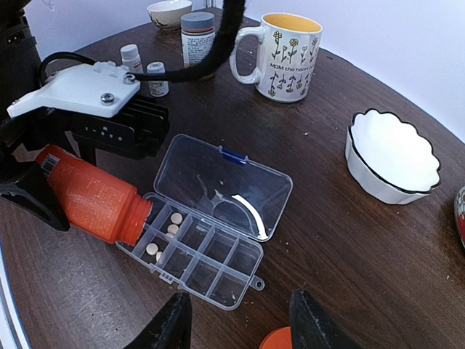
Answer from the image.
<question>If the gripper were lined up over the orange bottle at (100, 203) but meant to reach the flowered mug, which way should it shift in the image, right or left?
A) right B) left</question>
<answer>A</answer>
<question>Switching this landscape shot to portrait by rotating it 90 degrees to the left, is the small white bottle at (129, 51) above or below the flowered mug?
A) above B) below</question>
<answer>B</answer>
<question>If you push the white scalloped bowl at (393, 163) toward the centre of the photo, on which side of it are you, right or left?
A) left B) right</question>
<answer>B</answer>
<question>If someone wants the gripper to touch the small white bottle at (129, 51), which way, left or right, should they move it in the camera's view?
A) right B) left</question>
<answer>B</answer>
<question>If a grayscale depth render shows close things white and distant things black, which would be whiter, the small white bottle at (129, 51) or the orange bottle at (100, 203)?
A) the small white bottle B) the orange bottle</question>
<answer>B</answer>
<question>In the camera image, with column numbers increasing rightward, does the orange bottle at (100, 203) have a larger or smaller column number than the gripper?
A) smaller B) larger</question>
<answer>A</answer>
